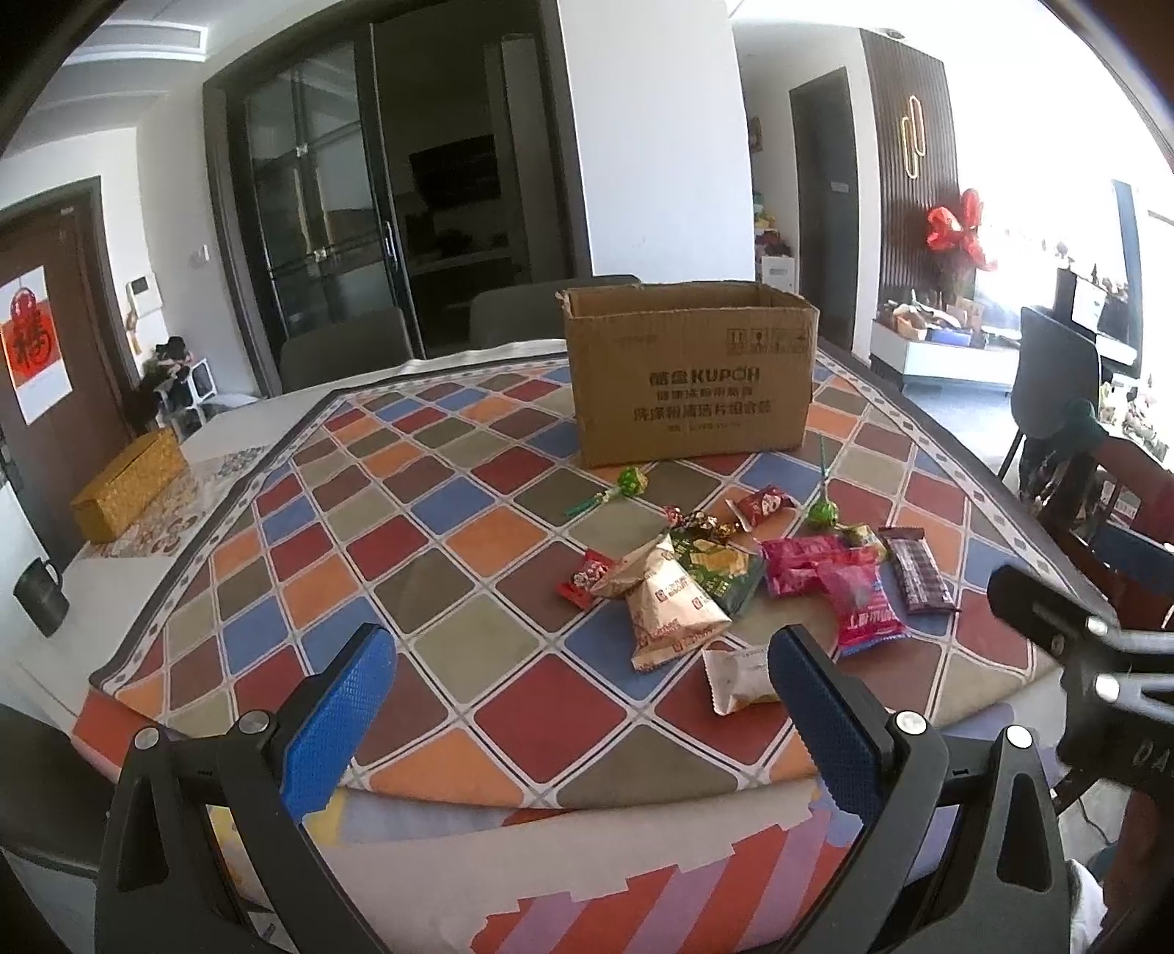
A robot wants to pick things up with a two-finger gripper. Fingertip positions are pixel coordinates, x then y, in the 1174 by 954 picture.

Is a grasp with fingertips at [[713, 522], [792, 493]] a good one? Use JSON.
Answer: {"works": true}

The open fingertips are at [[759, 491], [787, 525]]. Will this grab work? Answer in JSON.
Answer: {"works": true}

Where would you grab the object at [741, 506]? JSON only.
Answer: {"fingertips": [[737, 496], [782, 531]]}

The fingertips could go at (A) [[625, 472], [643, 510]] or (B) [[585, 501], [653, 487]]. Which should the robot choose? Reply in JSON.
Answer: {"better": "B", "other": "blocked"}

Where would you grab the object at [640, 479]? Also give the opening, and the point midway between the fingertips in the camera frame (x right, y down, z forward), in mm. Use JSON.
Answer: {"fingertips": [[583, 495], [656, 488]], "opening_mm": 64, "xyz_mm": [33, -7, 394]}

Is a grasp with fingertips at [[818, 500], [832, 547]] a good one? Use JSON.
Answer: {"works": true}

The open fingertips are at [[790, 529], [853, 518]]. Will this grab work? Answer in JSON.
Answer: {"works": true}

